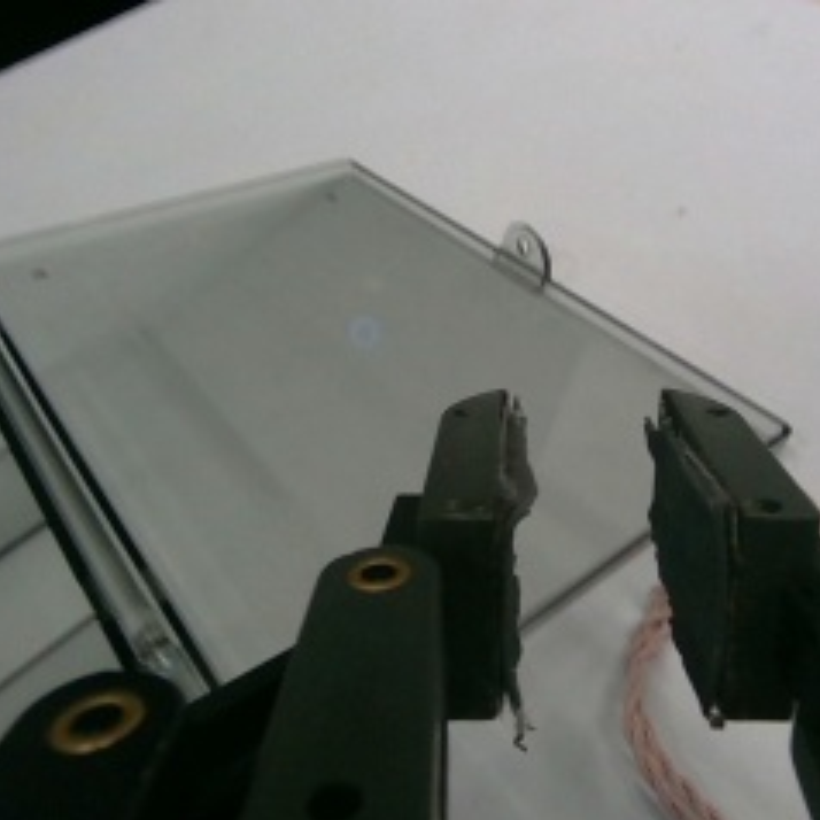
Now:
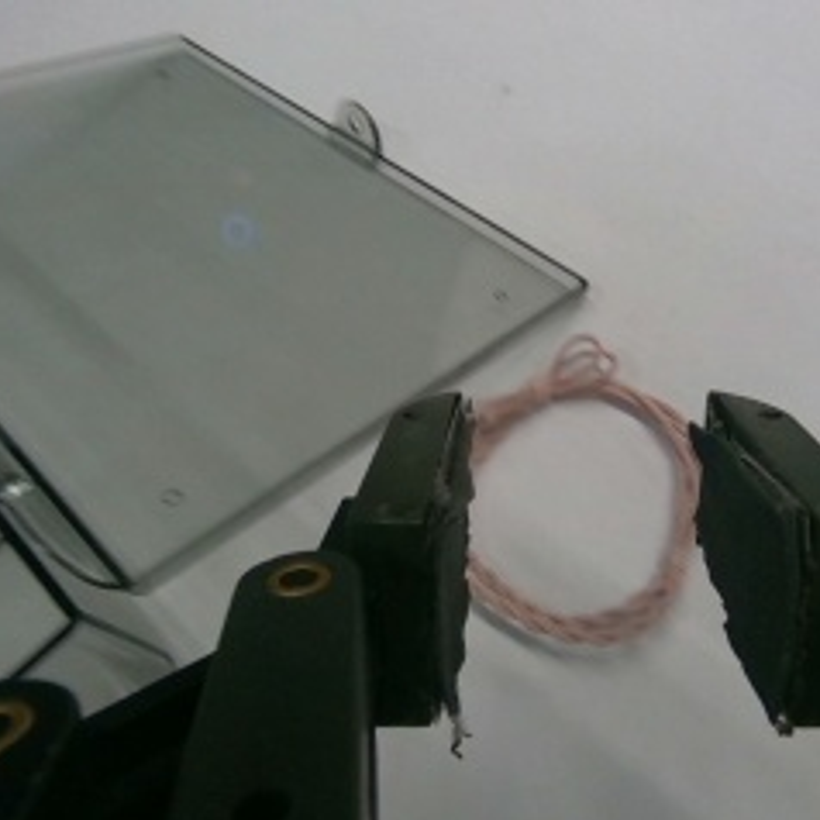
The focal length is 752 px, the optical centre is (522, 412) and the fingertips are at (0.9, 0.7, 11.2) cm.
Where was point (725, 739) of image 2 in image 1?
out of view
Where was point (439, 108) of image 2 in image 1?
[612, 231]
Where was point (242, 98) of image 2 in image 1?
[407, 220]
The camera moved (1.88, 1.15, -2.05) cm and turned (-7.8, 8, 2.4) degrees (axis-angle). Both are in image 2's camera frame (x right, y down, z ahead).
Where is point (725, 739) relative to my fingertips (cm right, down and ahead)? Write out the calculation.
Same point in image 1: out of view, so can't triangulate
Estimated depth ≈ 13.9 cm
Right of the camera = (x − centre x) × depth / focal length = (725 − 522) × 13.9 / 752 = 3.8 cm
Down from the camera = (y − centre y) × depth / focal length = (739 − 412) × 13.9 / 752 = 6.0 cm
Offset = (right, down, depth) − fingertips = (3.8, 6.0, 13.9) − (0.9, 0.7, 11.2) = (2.9, 5.3, 2.7) cm
Is that point where the fingertips would close? no
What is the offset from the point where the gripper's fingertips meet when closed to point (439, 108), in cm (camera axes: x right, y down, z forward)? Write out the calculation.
Same point in image 1: (612, 231)
Lens distortion: small
Corrected for the turn = (612, 231) rotated by (7.8, -8, -2.4) degrees = (498, 118)
Shift in x = 498 − 439 = 59 px
Pixels from centre = 498 − 522 = -24 px
Depth = (focal length × move right − pixels from centre × move ahead) / shift = (752 × 1.88 − (-24) × (-2.05)) / 59 = (1413.76 − 49.2) / 59 = 1364.56 / 59 = 23.1 cm
Right of the camera = (x − centre x) × depth / focal length = (439 − 522) × 23.1 / 752 = -2.5 cm
Down from the camera = (y − centre y) × depth / focal length = (108 − 412) × 23.1 / 752 = -9.3 cm
Offset = (right, down, depth) − fingertips = (-2.5, -9.3, 23.1) − (0.9, 0.7, 11.2) = (-3.4, -10.0, 11.9) cm
Is that point where the fingertips would close? no
